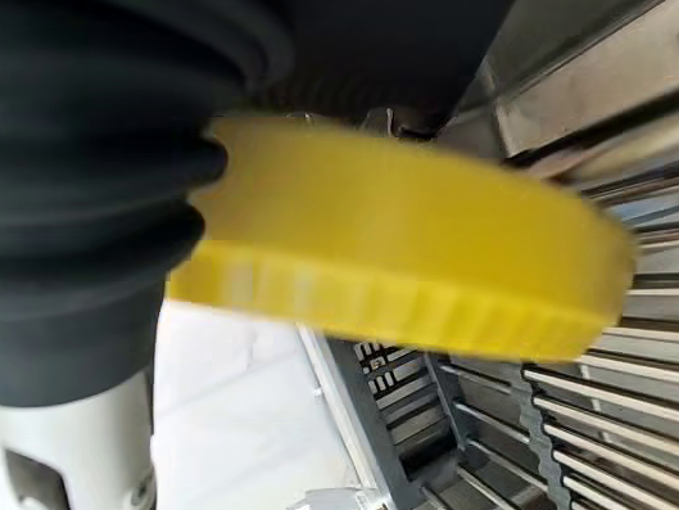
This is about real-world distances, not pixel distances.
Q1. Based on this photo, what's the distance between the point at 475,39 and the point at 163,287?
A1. The point at 163,287 lies at a distance from the point at 475,39 of about 0.100 metres.

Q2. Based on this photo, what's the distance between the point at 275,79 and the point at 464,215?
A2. The point at 464,215 lies at a distance from the point at 275,79 of about 0.045 metres.

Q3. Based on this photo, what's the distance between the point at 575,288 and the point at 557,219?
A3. The point at 557,219 lies at a distance from the point at 575,288 of about 0.019 metres.

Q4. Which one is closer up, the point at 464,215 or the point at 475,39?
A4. Comparing how far the point at 464,215 and the point at 475,39 are from the camera, the nearer is the point at 464,215.

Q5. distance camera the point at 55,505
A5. The camera sees the point at 55,505 at a depth of 0.072 metres.

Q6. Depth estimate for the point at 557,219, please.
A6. The camera is separated from the point at 557,219 by 0.098 metres.

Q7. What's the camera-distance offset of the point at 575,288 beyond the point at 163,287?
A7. Behind the point at 163,287, at a greater camera distance, sits the point at 575,288, by 0.035 metres.

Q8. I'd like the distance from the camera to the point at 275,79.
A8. The camera sees the point at 275,79 at a depth of 0.073 metres.

